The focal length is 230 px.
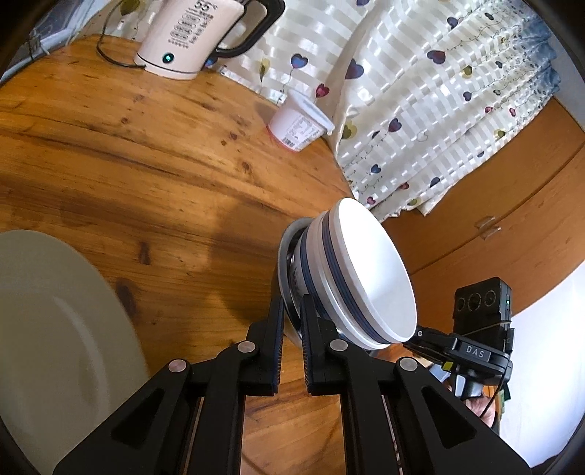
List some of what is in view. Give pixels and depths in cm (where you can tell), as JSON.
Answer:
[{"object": "large pale plate", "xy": [55, 329]}, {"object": "heart-patterned curtain", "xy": [438, 91]}, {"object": "metal bowl", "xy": [289, 263], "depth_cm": 14.3}, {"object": "cream electric kettle", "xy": [190, 36]}, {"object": "wooden bench", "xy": [146, 164], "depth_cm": 17.5}, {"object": "white plastic tub", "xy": [299, 124], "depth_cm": 36.3}]

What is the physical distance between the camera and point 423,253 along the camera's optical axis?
93.0 cm

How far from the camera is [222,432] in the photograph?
41 millimetres

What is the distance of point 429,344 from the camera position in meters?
0.166

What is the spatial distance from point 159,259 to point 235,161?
0.176 meters

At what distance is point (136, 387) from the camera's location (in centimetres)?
7.4

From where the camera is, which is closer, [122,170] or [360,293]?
[360,293]

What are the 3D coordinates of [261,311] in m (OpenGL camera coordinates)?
(-0.026, -0.059, -0.194)

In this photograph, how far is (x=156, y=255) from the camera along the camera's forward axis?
15.0 centimetres

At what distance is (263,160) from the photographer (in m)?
0.326

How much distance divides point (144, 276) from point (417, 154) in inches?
38.93

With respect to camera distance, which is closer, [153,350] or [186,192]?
[153,350]

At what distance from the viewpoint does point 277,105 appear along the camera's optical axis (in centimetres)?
54.4

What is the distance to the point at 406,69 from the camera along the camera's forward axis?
401mm

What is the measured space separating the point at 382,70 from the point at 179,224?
600 mm

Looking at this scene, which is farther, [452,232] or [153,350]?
[452,232]

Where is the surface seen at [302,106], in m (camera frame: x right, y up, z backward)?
(0.020, 0.240, -0.336)

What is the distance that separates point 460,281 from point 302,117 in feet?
3.026
